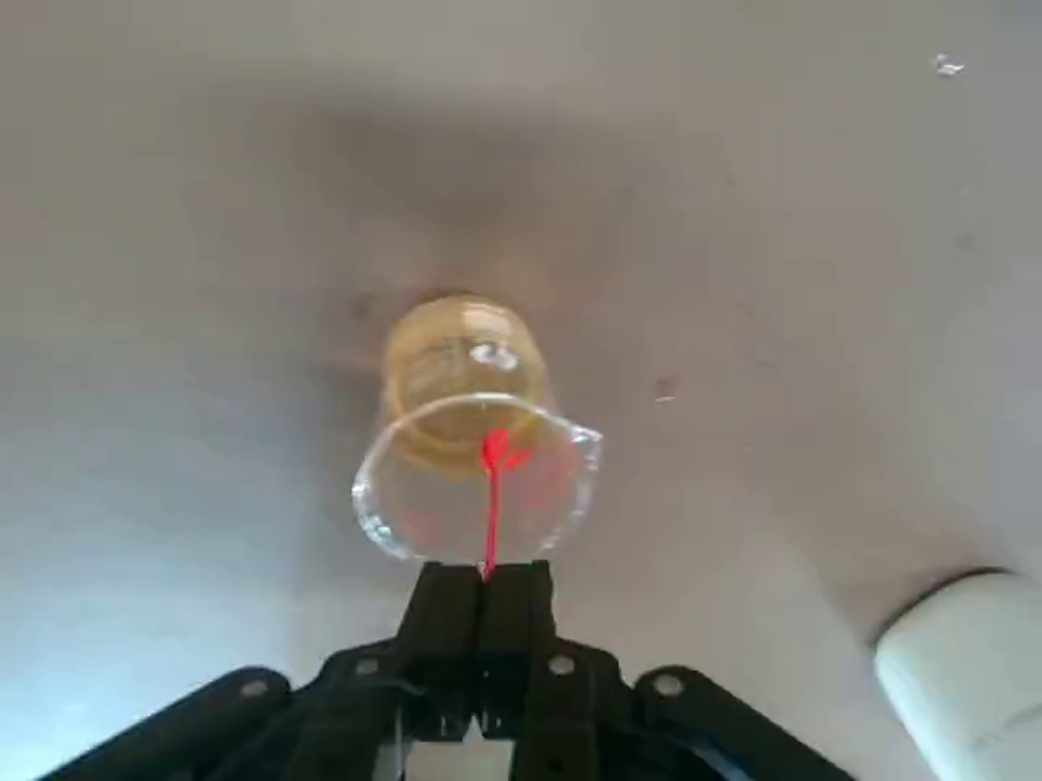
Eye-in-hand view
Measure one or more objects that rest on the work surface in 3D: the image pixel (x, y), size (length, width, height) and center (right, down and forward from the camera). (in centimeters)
1. clear glass beaker: [459, 371]; [7.6, 7.3, 9.4]; [-1.9, 1.0, 25.0] cm

